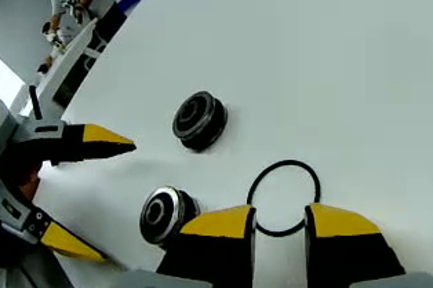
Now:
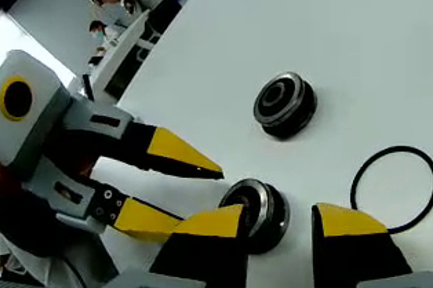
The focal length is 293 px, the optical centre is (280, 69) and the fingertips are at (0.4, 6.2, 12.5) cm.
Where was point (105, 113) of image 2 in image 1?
[47, 124]
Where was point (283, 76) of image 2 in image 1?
[197, 95]
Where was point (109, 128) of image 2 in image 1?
[52, 133]
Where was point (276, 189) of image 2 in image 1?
[189, 195]
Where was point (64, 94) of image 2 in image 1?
[11, 120]
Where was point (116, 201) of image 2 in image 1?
[44, 222]
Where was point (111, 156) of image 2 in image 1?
[52, 160]
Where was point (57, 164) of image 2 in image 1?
[4, 183]
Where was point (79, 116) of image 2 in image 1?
[25, 133]
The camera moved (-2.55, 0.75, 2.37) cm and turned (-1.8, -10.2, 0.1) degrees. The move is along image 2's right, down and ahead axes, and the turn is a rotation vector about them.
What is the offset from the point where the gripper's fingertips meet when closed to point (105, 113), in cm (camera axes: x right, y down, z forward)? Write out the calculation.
In image 1: (47, 124)
Lens distortion: too large to triangulate
Estimated depth ≈ 17.4 cm
Right of the camera ≈ -12.0 cm
Down from the camera ≈ 3.0 cm
From the fingertips = (right, down, depth) - fingertips = (-12.0, 3.0, 17.4) - (0.4, 6.2, 12.5) = (-12.4, -3.2, 4.9) cm
Between the fingers? no
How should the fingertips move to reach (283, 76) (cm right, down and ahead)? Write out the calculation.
In image 1: (197, 95)
Lens distortion: small
Without the rotation = (197, 95) rotated by (1.8, 10.2, -0.1) degrees = (251, 85)
Shift in x = 251 - 283 = -32 px
Pixels from centre = 251 - 280 = -29 px
Depth = (focal length × move right - pixels from centre × move ahead) / shift = (293 × (-2.55) - (-29) × 2.37) / (-32) = (-747.15 - (-68.73)) / (-32) = -678.42 / (-32) = 21.2 cm
Right of the camera = (x - centre x) × depth / focal length = (283 - 280) × 21.2 / 293 = 0.2 cm
Down from the camera = (y - centre y) × depth / focal length = (76 - 69) × 21.2 / 293 = 0.5 cm
From the fingertips = (right, down, depth) - fingertips = (0.2, 0.5, 21.2) - (0.4, 6.2, 12.5) = (-0.2, -5.7, 8.7) cm
Between the fingers? no
